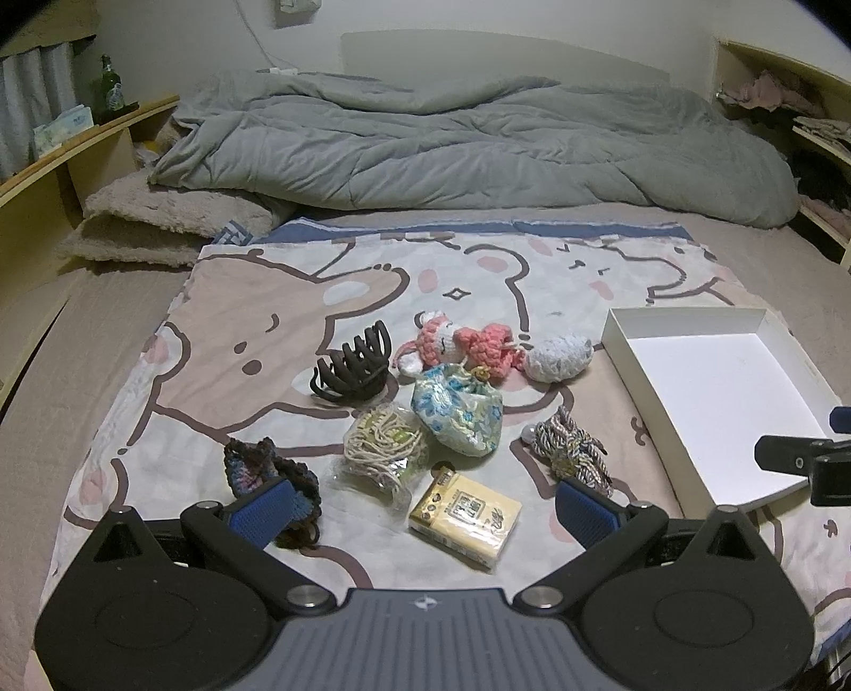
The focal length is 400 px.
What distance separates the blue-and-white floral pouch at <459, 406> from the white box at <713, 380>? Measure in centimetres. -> 34.5
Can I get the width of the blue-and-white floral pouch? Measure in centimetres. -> 9.0
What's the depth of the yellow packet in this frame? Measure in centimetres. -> 29.1
